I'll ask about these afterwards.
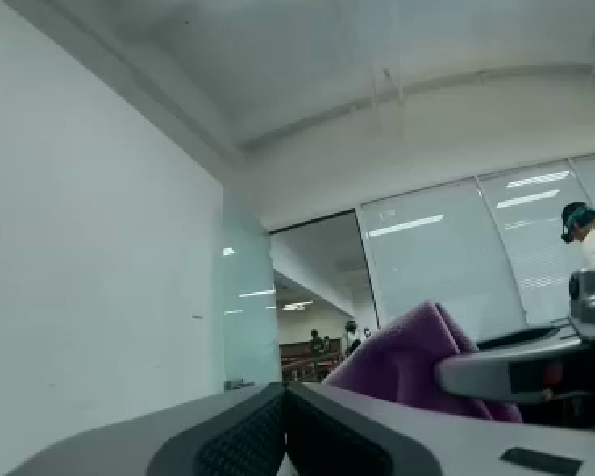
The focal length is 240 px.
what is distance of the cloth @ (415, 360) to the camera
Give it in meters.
0.16

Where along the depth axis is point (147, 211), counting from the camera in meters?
1.11

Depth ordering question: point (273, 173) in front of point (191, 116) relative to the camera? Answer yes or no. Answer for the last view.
no

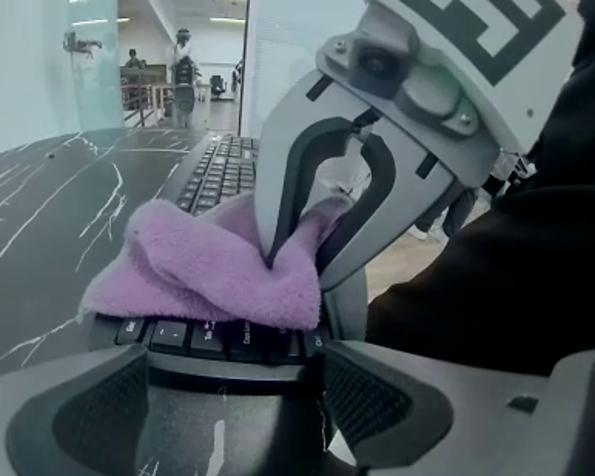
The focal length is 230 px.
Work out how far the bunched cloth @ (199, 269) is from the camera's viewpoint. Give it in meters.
0.11

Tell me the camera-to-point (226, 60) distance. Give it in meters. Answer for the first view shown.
1.82

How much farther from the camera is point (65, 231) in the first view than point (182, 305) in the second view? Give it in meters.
0.59

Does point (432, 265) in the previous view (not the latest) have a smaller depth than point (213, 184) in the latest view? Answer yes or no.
no

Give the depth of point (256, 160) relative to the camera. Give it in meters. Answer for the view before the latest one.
2.70

